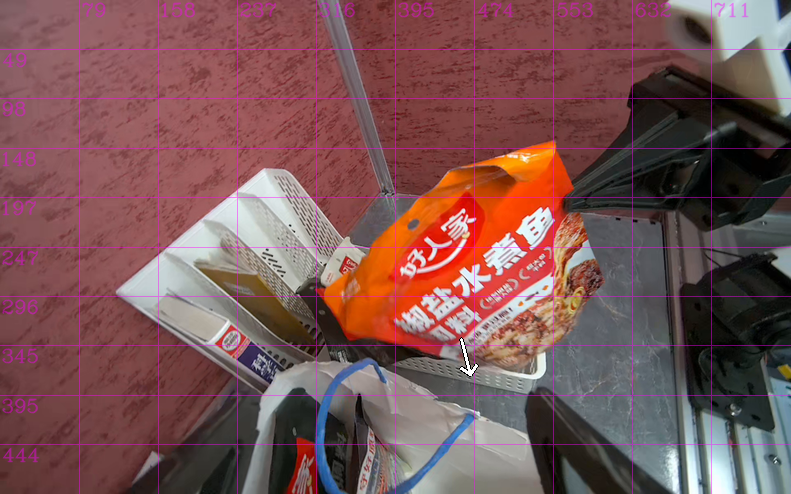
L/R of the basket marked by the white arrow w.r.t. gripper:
Right.
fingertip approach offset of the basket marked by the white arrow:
24 cm.
